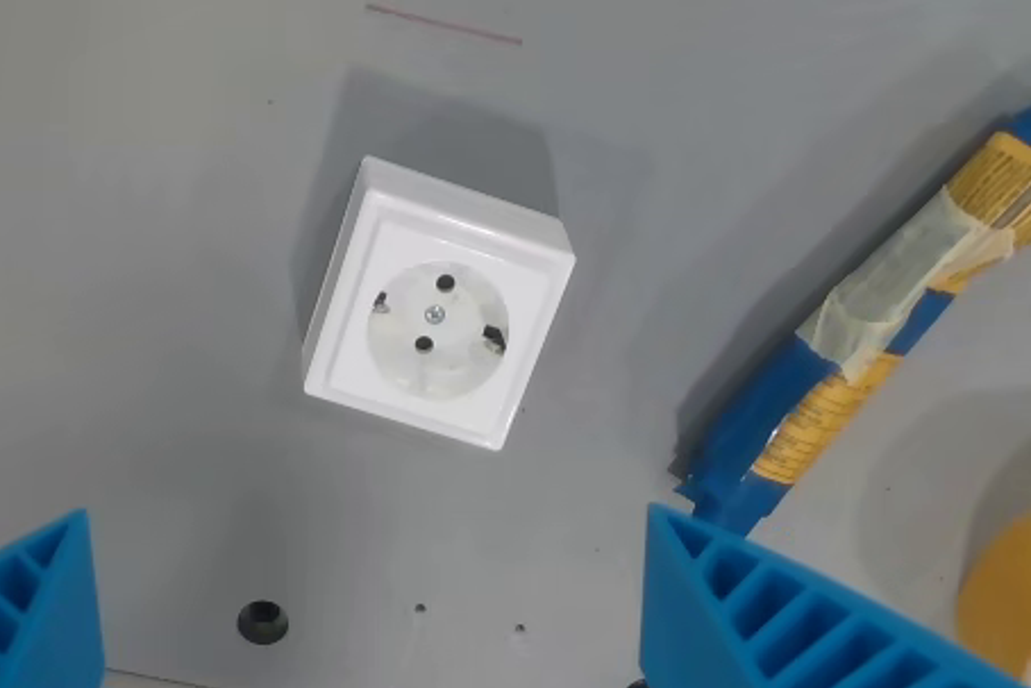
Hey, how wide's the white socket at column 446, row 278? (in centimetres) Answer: 6.3 centimetres.
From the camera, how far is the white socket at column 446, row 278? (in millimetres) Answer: 395 millimetres.
